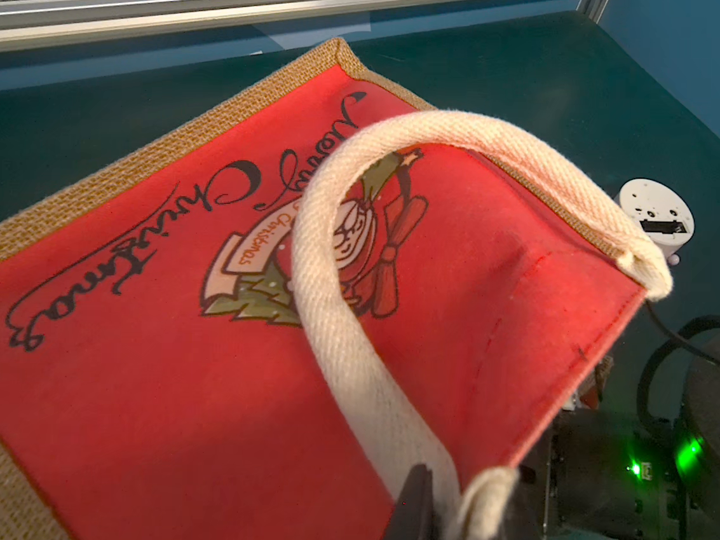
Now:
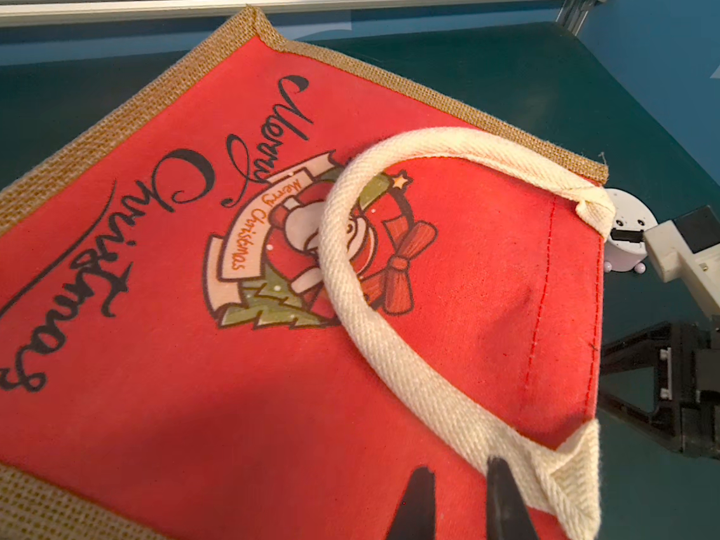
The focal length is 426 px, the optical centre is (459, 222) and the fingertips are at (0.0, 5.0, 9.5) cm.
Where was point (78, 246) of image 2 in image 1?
[126, 234]
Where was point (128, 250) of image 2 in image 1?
[159, 240]
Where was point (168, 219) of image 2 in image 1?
[204, 217]
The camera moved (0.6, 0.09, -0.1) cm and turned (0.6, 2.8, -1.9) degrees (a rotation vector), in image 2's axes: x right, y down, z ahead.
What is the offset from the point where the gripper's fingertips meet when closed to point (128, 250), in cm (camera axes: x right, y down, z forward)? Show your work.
Same point in image 1: (159, 240)
Lens distortion: small, but non-square pixels can throw off triangulation
Depth ~ 18.8 cm
Right of the camera = (x - centre x) * depth / focal length = (128 - 459) * 18.8 / 426 = -14.6 cm
Down from the camera = (y - centre y) * depth / focal length = (250 - 222) * 18.8 / 426 = 1.2 cm
Offset = (right, down, depth) - fingertips = (-14.6, 1.2, 18.8) - (0.0, 5.0, 9.5) = (-14.6, -3.8, 9.3) cm
Between the fingers? no
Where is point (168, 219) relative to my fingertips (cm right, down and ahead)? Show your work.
Same point in image 1: (204, 217)
Lens distortion: small
Corrected for the turn = (204, 217) rotated by (-0.6, -2.8, 1.9) degrees = (175, 212)
Shift in x = 175 - 168 = 7 px, too small to triangulate
Depth ~ 20.1 cm
Right of the camera = (x - centre x) * depth / focal length = (168 - 459) * 20.1 / 426 = -13.7 cm
Down from the camera = (y - centre y) * depth / focal length = (219 - 222) * 20.1 / 426 = -0.1 cm
Offset = (right, down, depth) - fingertips = (-13.7, -0.1, 20.1) - (0.0, 5.0, 9.5) = (-13.7, -5.1, 10.6) cm
Between the fingers? no
